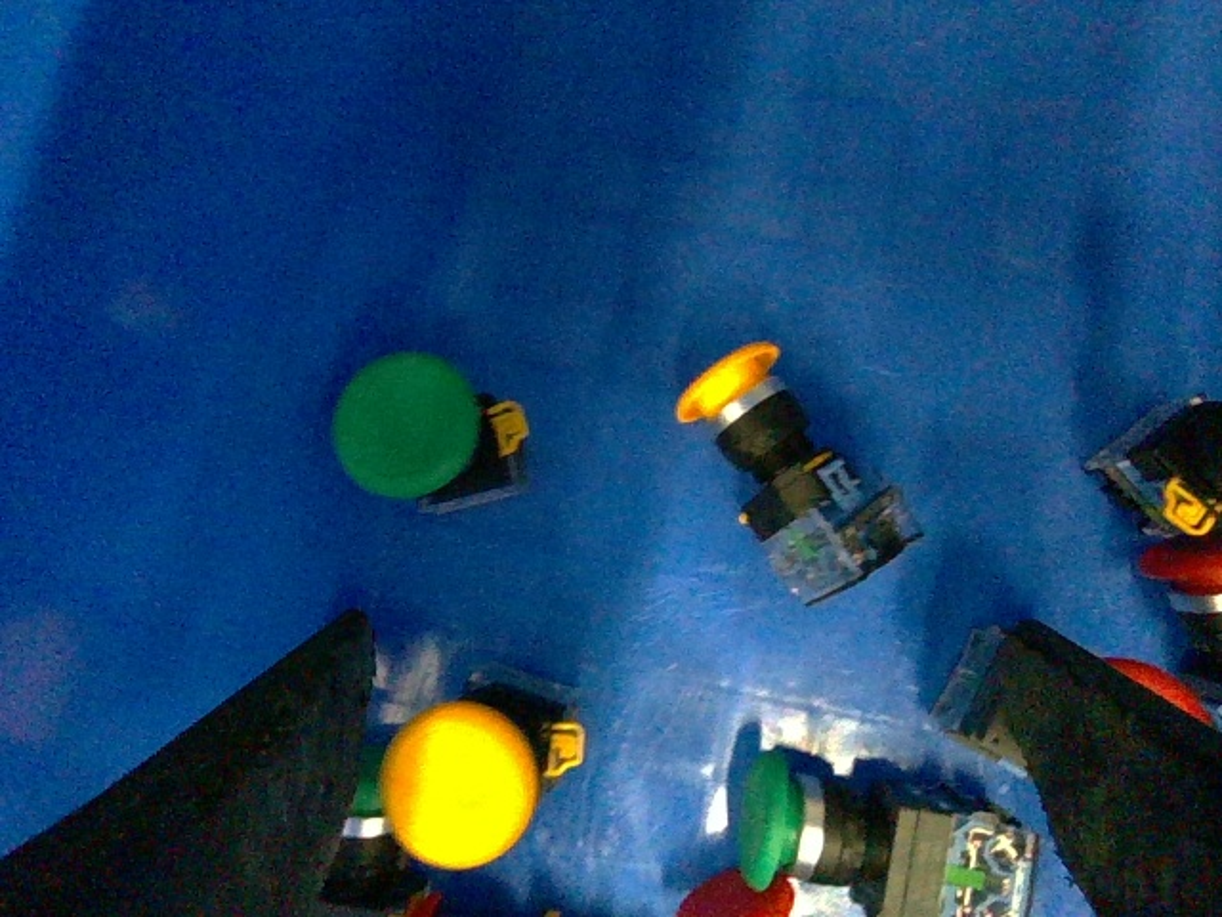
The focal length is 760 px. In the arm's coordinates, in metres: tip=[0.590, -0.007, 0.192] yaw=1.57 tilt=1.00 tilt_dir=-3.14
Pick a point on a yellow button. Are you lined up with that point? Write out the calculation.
Yellow button: at (461, 784)
Where the gripper would land, going straight down: (629, 757)
Gap right in the image: about -0.041 m
Gap up in the image: about -0.013 m
Image right, in the arm's axes = (cos(yaw), sin(yaw)) = (cos(1.57), sin(1.57)) = (0.001, 1.000)
Image up, in the arm's axes = (-sin(yaw), cos(yaw)) = (-1.000, 0.001)
Move = gap right * image right + gap up * image up = -0.041 * (0.001, 1.000) + (-0.013) * (-1.000, 0.001) = (0.013, -0.041) m
Target = tip + move = (0.590, -0.007) + (0.013, -0.041) = (0.603, -0.048) m
Length of the move = sqrt(0.013^2 + (-0.041)^2) = 0.043 m
Lined up (within 0.02 m)? 0.043 >= 0.02, so no
